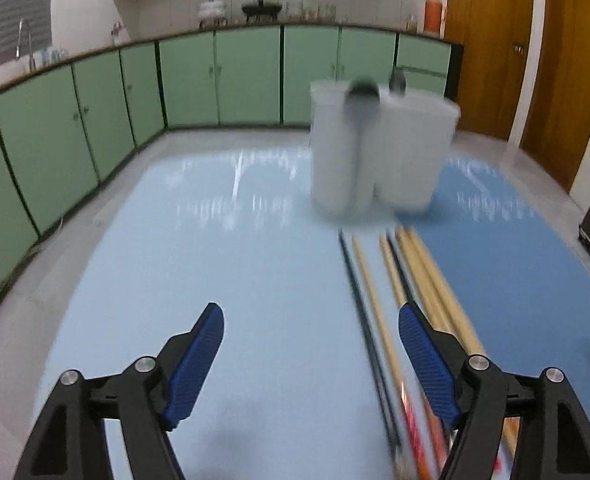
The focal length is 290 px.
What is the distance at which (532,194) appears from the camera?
1352 millimetres

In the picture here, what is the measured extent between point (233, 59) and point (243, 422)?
200.6cm

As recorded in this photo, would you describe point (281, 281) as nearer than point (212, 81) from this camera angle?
Yes

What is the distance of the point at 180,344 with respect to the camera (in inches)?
3.37

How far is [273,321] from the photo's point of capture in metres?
0.200

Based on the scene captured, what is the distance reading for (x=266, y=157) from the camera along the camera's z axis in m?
0.394

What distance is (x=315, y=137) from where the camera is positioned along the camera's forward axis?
26.3 centimetres

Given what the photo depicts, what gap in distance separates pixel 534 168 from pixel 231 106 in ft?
7.975

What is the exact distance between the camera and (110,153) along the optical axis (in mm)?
1380

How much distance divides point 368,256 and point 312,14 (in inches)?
77.33

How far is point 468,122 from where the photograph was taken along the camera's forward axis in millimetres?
2130

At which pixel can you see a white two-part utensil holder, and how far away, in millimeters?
(379, 151), 264 millimeters

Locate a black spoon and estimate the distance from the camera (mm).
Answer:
[361, 95], 220 mm

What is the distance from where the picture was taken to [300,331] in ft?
0.638

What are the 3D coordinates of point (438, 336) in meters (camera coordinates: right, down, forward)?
(0.048, 0.033, 0.085)

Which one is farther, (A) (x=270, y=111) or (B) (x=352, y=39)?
(A) (x=270, y=111)

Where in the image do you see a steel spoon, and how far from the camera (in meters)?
(398,84), 0.262 meters

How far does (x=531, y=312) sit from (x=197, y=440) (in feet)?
0.918

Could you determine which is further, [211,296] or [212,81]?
[212,81]

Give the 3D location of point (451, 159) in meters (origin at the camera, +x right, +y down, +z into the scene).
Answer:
(0.263, -0.135, 0.420)
